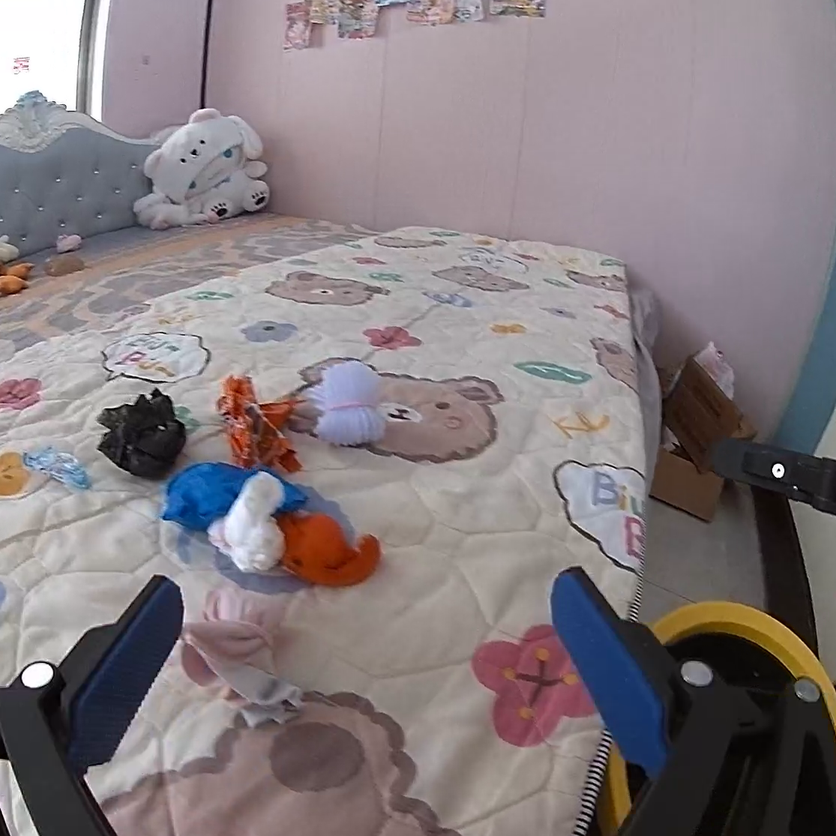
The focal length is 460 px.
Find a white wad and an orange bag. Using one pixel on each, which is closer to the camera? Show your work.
White wad: at (254, 524), depth ≈ 24.3 cm
Orange bag: at (329, 554), depth ≈ 27.6 cm
Comparison: 24.3 < 27.6
Closer to the camera: white wad
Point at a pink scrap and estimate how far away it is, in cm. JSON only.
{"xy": [232, 636], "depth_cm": 19.7}
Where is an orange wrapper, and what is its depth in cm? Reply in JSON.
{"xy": [258, 434], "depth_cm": 37.3}
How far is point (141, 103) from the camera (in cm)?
167.5
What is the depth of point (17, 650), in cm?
19.8
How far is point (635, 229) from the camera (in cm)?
127.5
